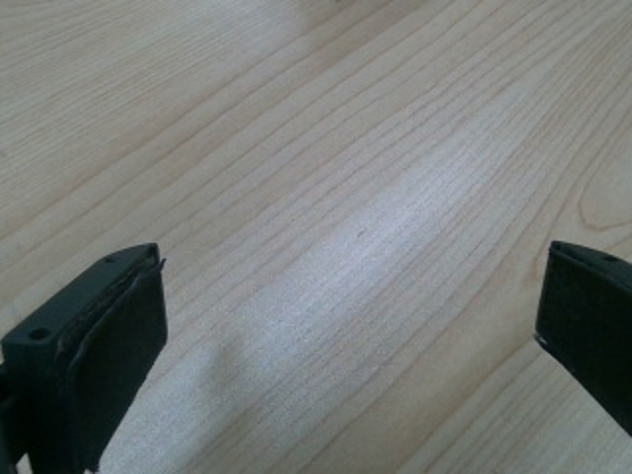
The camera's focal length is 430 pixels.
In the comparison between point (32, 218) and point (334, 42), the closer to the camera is point (32, 218).
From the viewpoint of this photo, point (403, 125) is 7 inches away.
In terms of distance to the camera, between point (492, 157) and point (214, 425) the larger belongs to point (492, 157).
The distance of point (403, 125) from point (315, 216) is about 2 inches.
